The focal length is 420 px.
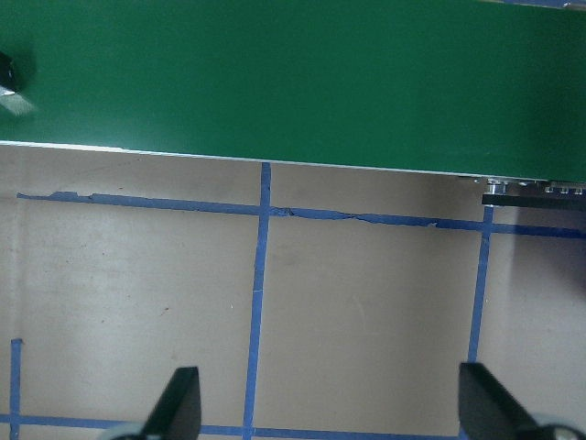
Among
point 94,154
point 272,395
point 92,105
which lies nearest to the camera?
point 92,105

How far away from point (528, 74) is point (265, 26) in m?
0.228

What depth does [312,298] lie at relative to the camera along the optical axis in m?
0.443

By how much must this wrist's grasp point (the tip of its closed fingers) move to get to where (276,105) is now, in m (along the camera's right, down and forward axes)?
(-0.029, -0.154, 0.196)

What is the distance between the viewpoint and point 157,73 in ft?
1.148

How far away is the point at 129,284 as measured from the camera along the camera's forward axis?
434 millimetres

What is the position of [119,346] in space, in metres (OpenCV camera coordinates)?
(-0.186, 0.135, 0.439)

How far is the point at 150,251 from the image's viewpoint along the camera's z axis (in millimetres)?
432

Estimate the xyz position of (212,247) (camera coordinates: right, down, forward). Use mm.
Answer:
(-88, 30, 434)

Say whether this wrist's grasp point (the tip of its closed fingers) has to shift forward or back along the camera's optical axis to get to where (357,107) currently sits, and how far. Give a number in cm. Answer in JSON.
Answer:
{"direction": "forward", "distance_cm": 19.9}

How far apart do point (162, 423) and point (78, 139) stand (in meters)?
0.306

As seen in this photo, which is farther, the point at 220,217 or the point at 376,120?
the point at 220,217

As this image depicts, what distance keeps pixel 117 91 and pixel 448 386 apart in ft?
1.436

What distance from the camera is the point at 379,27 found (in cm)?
35.3

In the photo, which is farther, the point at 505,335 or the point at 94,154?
the point at 505,335

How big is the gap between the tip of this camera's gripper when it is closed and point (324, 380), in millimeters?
314

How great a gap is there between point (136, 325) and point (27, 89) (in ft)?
0.796

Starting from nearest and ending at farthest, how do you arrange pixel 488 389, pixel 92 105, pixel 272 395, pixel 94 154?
pixel 488 389, pixel 92 105, pixel 94 154, pixel 272 395

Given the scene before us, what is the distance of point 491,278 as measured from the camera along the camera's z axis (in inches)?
17.70

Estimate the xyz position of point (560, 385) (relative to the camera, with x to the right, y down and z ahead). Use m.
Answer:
(0.289, 0.185, 0.463)

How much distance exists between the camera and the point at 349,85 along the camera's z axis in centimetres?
35.7

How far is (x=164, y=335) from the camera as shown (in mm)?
440

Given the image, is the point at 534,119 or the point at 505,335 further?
the point at 505,335

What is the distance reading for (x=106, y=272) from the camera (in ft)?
1.418

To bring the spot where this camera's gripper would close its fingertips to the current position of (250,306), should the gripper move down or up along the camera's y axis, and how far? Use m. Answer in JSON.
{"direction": "down", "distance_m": 0.033}

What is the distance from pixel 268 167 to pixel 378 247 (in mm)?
141

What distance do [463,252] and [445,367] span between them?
0.413ft
